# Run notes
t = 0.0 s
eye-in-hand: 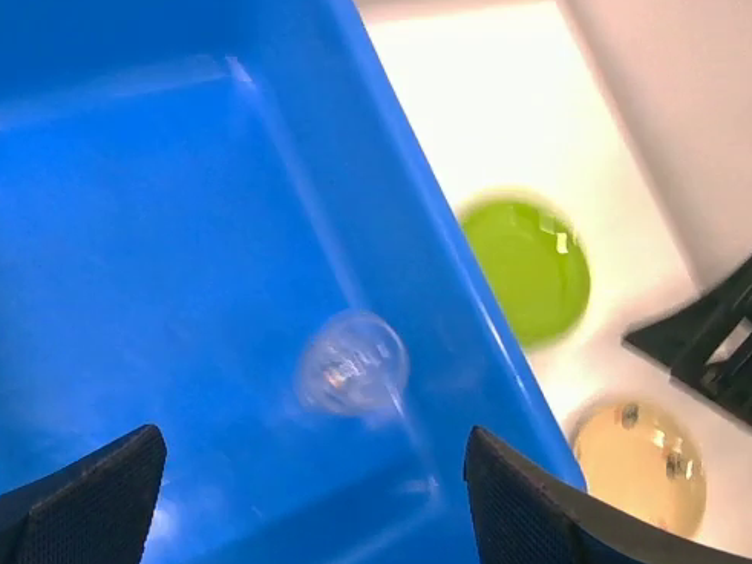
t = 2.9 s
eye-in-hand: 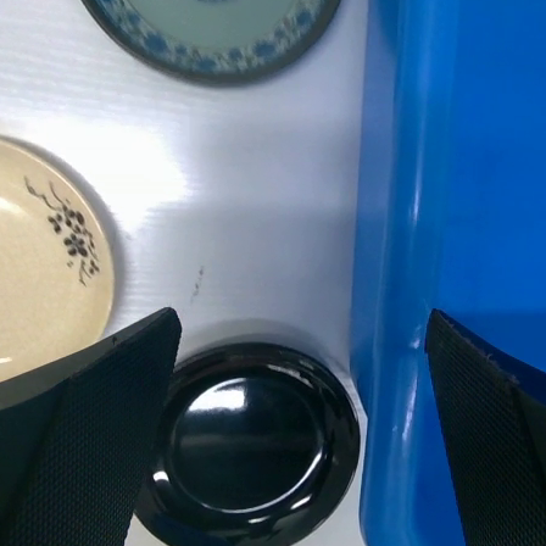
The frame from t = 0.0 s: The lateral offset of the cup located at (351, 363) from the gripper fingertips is 16 millimetres right.
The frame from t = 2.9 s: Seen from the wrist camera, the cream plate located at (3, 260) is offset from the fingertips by 171 millimetres left.
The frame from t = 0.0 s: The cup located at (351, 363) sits 446 millimetres from the camera.
